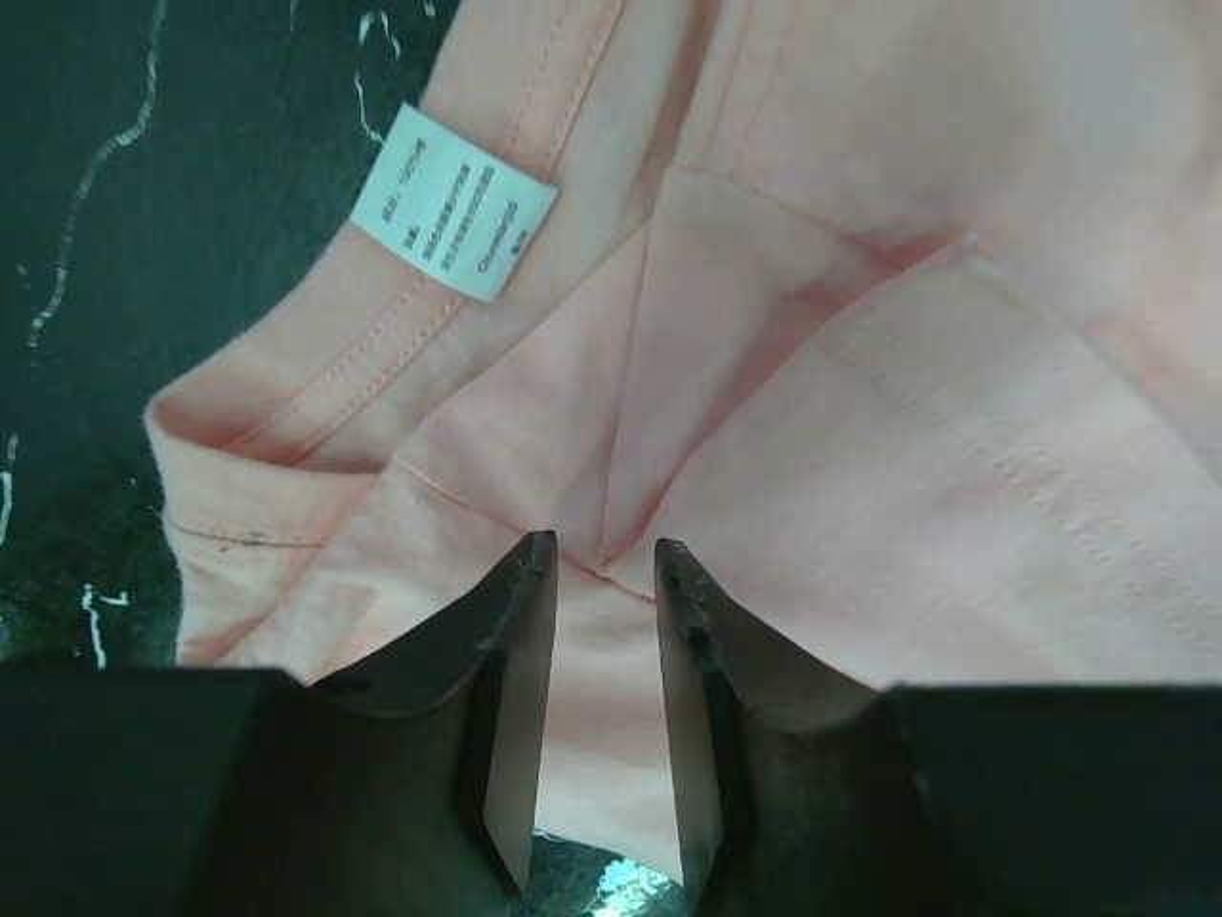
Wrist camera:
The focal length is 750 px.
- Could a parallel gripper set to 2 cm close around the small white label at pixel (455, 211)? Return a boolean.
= False
